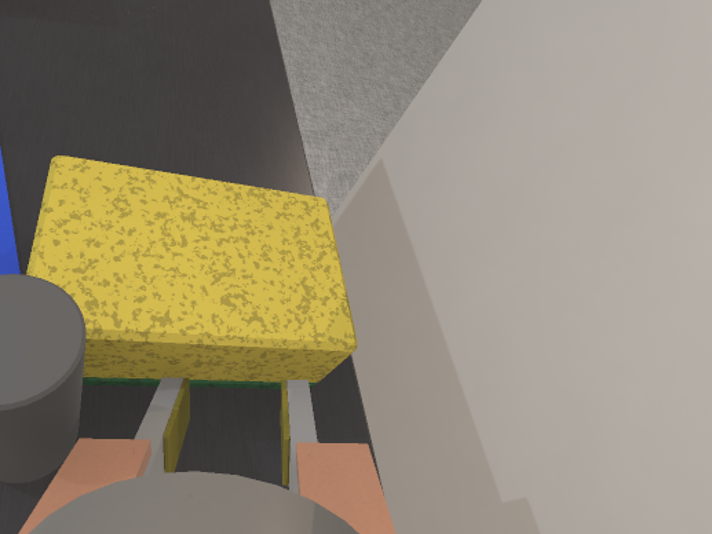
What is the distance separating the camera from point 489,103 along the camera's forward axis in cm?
48.5

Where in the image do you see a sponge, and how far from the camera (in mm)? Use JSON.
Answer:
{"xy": [193, 277], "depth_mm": 139}

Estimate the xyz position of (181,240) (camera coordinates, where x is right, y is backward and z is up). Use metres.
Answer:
(-0.056, -0.144, 0.009)

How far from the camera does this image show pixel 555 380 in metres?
0.407

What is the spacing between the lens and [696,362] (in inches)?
12.96

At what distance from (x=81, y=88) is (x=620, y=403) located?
1.258 feet

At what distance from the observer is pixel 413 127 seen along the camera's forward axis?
58.6 cm

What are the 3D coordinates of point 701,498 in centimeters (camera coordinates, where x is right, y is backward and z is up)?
(19.3, -32.3, -13.3)

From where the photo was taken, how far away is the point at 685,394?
0.333m

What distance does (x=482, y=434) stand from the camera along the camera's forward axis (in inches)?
18.28

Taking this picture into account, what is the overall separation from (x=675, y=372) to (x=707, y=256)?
2.85 inches

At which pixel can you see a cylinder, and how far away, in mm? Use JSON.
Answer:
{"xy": [8, 372], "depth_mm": 77}

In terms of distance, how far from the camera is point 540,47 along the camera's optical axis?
440 mm

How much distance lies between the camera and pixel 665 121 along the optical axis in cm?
35.2
